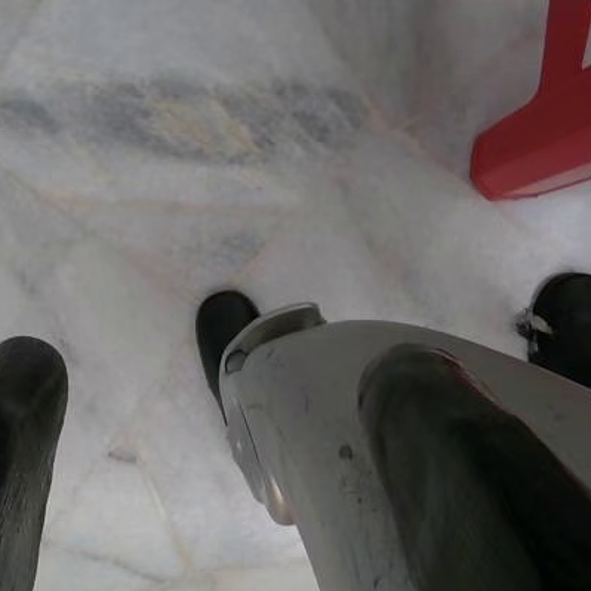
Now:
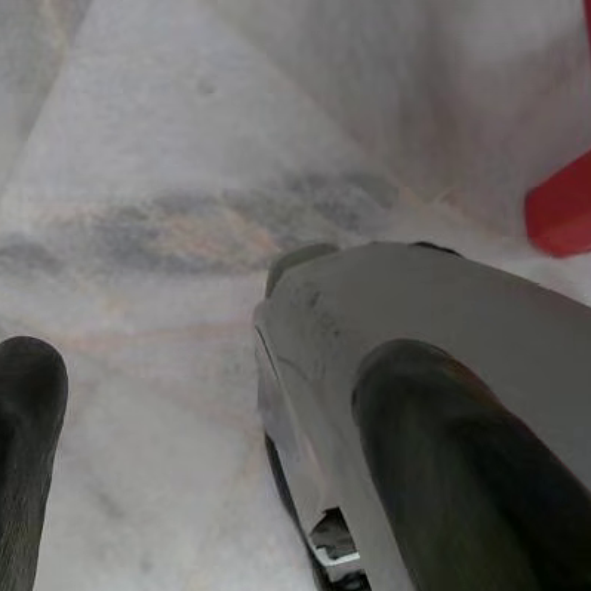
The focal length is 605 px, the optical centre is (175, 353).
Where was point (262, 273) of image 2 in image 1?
[237, 167]
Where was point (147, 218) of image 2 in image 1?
[143, 97]
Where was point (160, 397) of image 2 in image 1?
[128, 263]
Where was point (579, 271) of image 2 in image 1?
[505, 215]
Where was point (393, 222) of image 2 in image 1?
[358, 141]
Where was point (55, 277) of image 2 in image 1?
[50, 137]
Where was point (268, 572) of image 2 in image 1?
[195, 428]
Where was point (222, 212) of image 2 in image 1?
[211, 104]
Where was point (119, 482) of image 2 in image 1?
[80, 332]
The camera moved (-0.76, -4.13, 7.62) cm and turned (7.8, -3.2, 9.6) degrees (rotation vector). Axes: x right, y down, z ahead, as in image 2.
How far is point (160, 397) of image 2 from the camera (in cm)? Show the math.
Match in image 1: (128, 263)
Lens distortion: small
With the camera's turn undone = (128, 263) rotated by (-7.8, 3.2, -9.6) degrees = (155, 352)
Disparity in y = 352 − 397 = -45 px
Pixels from centre = 352 − 353 = -1 px
Depth = (focal length × move down − pixels from centre × move ahead) ÷ disparity = (605 × (-4.13) − (-1) × 7.62) ÷ (-45) = (-2498.65 − (-7.62)) ÷ (-45) = -2491.03 ÷ (-45) = 55.4 cm
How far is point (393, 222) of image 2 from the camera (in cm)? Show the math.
Match in image 1: (358, 141)
Lens distortion: small
With the camera's turn undone = (358, 141) rotated by (-7.8, 3.2, -9.6) degrees = (357, 198)
Disparity in x = 357 − 393 = -36 px
Pixels from centre = 357 − 175 = 182 px
Depth = (focal length × move right − pixels from centre × move ahead) ÷ disparity = (605 × (-0.76) − 182 × 7.62) ÷ (-36) = (-459.8 − 1386.84) ÷ (-36) = -1846.64 ÷ (-36) = 51.3 cm
